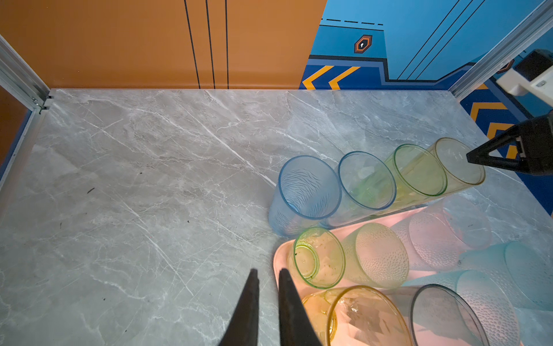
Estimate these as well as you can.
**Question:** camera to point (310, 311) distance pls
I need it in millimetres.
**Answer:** around 244 millimetres

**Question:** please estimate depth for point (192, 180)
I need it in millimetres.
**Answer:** around 368 millimetres

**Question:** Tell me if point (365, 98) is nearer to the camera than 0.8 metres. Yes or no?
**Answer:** yes

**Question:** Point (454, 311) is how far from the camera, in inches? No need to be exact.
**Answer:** around 8 inches

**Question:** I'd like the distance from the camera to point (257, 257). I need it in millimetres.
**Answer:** around 326 millimetres

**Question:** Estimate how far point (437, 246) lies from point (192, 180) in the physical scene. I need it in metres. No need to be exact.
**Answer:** around 0.41 metres

